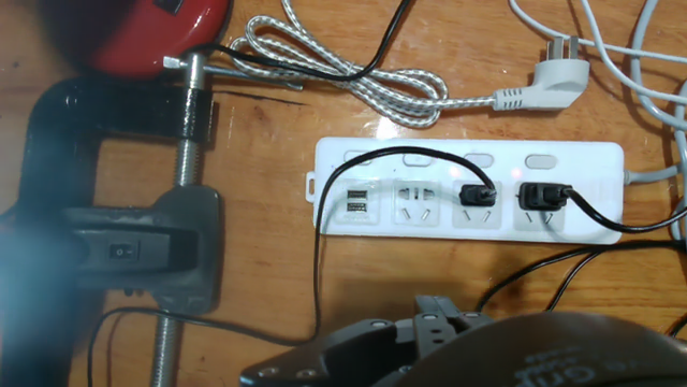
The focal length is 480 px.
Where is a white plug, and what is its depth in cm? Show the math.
Pixel: (561, 73)
Endpoints: (534, 72), (567, 107)
Apparent span = sqrt((567 - 534)^2 + (107 - 72)^2) = 48 px
Actual span: about 3.4 cm
Depth = focal length * actual span / apparent span = 480 * 3.4 / 48 = 34.0 cm
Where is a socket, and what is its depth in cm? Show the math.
Pixel: (415, 194)
Endpoints: (394, 202), (439, 204)
Apparent span = sqrt((439 - 394)^2 + (204 - 202)^2) = 45 px
Actual span: about 3.2 cm
Depth = focal length * actual span / apparent span = 480 * 3.2 / 45 = 34.1 cm
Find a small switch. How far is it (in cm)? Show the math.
Pixel: (538, 161)
Endpoints: (525, 162), (556, 162)
Apparent span = 556 - 525 = 31 px
Actual span: about 2.1 cm
Depth = focal length * actual span / apparent span = 480 * 2.1 / 31 = 32.5 cm
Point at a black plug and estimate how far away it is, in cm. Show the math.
Pixel: (542, 197)
Endpoints: (545, 183), (545, 210)
Apparent span = 210 - 183 = 27 px
Actual span: about 1.8 cm
Depth = focal length * actual span / apparent span = 480 * 1.8 / 27 = 32.0 cm
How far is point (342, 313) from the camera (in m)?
0.37
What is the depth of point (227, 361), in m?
0.38
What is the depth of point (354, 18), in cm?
37.8
